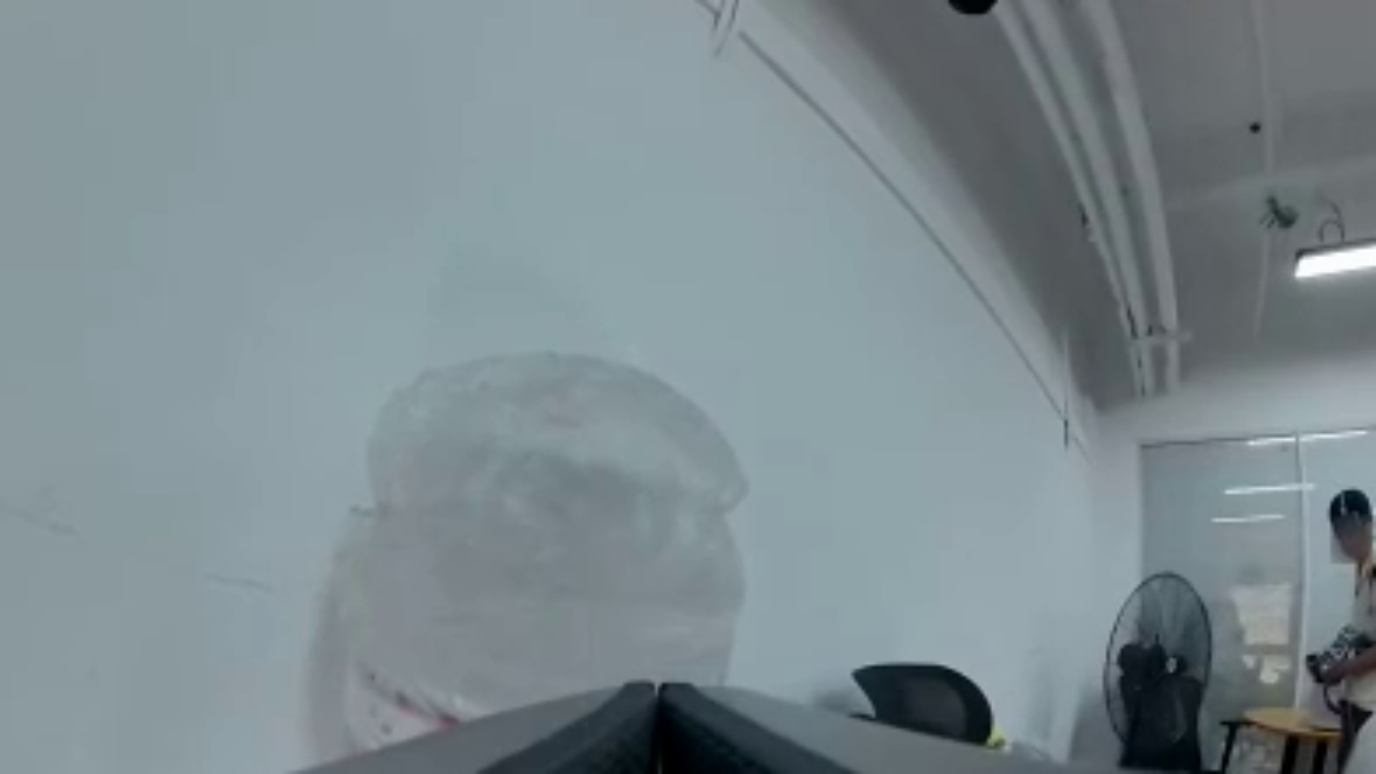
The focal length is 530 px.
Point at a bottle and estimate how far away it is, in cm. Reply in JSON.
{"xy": [547, 541], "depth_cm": 25.4}
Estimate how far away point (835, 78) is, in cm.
95.5
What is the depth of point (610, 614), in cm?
26.2
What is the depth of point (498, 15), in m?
0.504
